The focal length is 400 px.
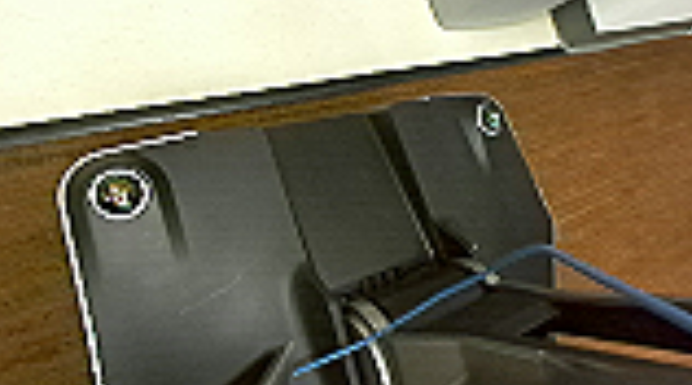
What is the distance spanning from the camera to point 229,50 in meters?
0.79

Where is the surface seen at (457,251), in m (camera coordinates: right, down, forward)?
(0.157, 0.083, 0.557)

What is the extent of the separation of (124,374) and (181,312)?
73 millimetres

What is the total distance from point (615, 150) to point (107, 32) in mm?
1280

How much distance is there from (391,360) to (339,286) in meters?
0.14

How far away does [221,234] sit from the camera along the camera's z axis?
45.0cm

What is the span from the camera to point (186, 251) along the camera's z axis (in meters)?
0.43

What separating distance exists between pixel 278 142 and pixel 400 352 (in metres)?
0.32

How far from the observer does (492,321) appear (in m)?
0.38

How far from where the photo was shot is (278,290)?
0.45 m

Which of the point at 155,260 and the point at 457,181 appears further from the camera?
the point at 457,181

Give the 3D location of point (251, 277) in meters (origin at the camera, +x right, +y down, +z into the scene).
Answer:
(-0.106, 0.096, 0.446)

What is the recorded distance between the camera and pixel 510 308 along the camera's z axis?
1.276 feet

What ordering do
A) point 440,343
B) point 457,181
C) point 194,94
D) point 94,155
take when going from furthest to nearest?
point 194,94 → point 457,181 → point 94,155 → point 440,343

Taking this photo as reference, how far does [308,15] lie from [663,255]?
1.24m

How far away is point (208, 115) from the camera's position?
767 millimetres

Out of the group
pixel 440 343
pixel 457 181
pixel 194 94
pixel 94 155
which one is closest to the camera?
pixel 440 343

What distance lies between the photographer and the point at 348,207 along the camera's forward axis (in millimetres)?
549

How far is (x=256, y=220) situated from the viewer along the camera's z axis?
467 mm

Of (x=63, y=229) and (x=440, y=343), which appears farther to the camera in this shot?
(x=63, y=229)

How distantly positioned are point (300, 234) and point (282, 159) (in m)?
0.11

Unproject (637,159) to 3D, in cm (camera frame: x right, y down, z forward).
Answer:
(85.8, -9.7, 115.9)
